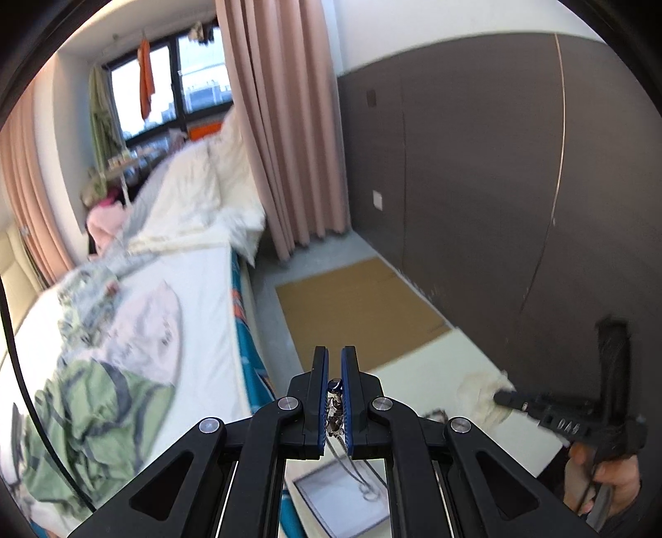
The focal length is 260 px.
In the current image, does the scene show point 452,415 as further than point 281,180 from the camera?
No

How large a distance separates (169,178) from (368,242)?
141.5 centimetres

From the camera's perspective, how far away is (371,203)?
4.971 feet

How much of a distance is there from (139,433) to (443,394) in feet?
2.003

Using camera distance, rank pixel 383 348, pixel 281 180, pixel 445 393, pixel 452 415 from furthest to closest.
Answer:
pixel 281 180, pixel 383 348, pixel 445 393, pixel 452 415

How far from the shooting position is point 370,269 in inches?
60.10

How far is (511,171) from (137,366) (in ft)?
3.761

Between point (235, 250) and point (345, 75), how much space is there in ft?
4.098

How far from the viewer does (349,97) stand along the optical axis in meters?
1.244

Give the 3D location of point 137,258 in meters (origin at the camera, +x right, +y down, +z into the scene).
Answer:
(-0.955, -0.145, 0.977)

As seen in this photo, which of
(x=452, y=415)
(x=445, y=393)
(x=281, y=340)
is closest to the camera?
(x=452, y=415)

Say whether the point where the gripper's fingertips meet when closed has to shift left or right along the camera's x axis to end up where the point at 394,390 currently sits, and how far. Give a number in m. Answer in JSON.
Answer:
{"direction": "right", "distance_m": 0.112}

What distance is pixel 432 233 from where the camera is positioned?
106.0cm

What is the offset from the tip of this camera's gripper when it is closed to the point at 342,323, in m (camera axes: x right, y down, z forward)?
(0.048, 0.133, 1.072)

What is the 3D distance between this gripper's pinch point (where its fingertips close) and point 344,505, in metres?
0.314

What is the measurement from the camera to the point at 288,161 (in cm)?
138.6

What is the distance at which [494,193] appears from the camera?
66.2cm

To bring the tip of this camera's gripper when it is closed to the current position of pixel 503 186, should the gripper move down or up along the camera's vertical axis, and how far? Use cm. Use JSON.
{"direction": "up", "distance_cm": 35.0}

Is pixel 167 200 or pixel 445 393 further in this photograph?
pixel 167 200

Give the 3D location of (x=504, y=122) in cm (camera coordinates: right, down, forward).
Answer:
(50.6, -48.5, 50.0)

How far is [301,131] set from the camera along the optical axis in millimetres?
1338

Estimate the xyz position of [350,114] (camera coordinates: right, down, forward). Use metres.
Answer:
(0.109, -1.083, 1.323)

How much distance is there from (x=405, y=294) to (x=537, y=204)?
2.806 ft

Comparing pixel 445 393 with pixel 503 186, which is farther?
pixel 503 186

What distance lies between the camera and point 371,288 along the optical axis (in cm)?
138.2

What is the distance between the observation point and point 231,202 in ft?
4.496

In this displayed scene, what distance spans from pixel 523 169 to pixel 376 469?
807 mm
